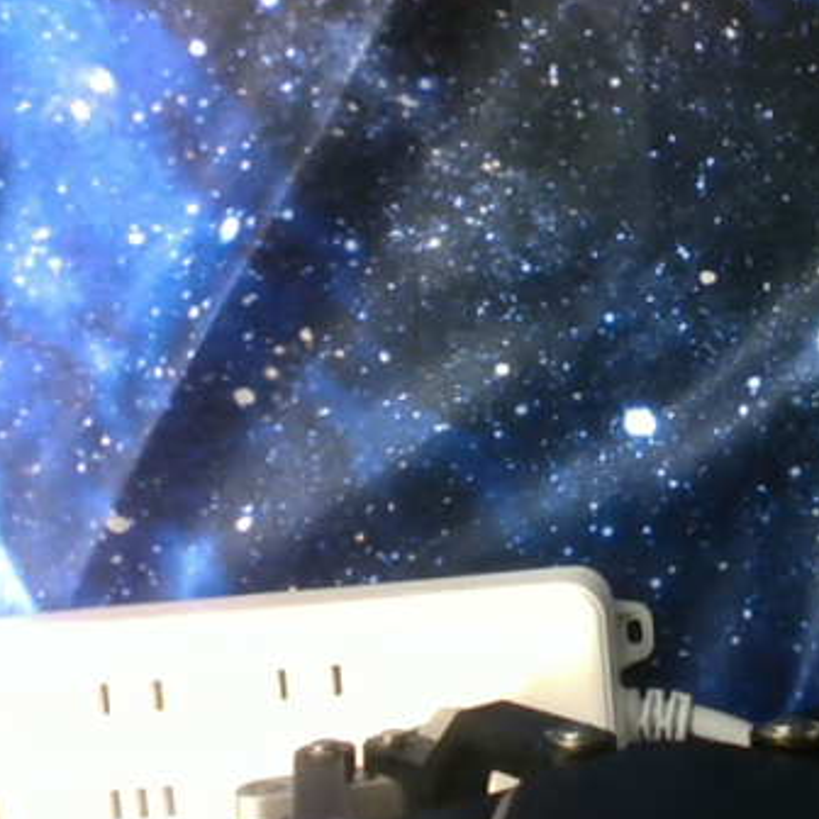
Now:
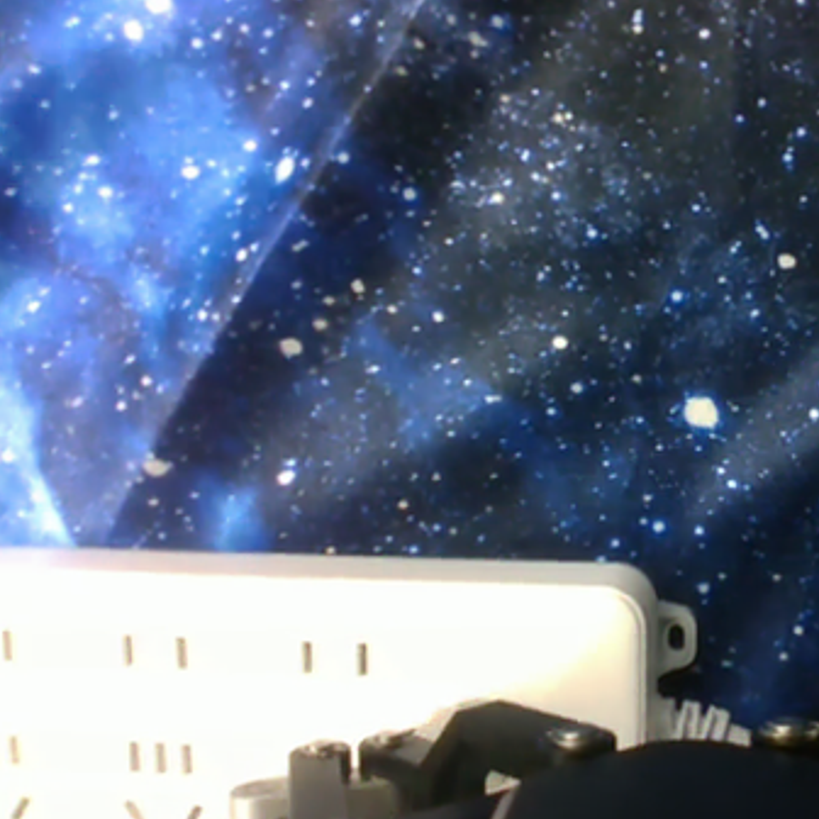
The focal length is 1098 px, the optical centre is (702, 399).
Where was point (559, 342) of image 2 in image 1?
[501, 369]
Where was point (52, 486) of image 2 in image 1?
[14, 553]
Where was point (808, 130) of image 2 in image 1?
[716, 159]
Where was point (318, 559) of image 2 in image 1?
[281, 595]
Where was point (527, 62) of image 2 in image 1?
[454, 118]
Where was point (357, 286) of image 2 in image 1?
[305, 335]
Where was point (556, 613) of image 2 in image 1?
[522, 616]
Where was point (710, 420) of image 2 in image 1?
[648, 428]
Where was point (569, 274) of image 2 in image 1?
[507, 306]
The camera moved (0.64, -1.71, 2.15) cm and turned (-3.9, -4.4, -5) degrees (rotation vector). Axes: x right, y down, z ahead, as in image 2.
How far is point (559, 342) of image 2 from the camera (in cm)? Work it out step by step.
Match in image 1: (501, 369)
Lens distortion: small
With the camera's turn undone = (501, 369) rotated by (3.9, 4.4, 5) degrees = (593, 281)
Shift in y = 281 − 342 = -61 px
Pixels from centre = 281 − 399 = -118 px
Depth = (focal length × move down − pixels from centre × move ahead) / shift = (1098 × (-1.71) − (-118) × 2.15) / (-61) = (-1877.58 − (-253.7)) / (-61) = -1623.88 / (-61) = 26.6 cm
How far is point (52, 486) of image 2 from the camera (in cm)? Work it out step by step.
Match in image 1: (14, 553)
Lens distortion: small
With the camera's turn undone = (14, 553) rotated by (3.9, 4.4, 5) degrees = (122, 419)
Shift in x = 122 − 52 = 70 px
Pixels from centre = 122 − 702 = -580 px
Depth = (focal length × move right − pixels from centre × move ahead) / shift = (1098 × 0.64 − (-580) × 2.15) / 70 = (702.72 − (-1247)) / 70 = 1949.72 / 70 = 27.9 cm
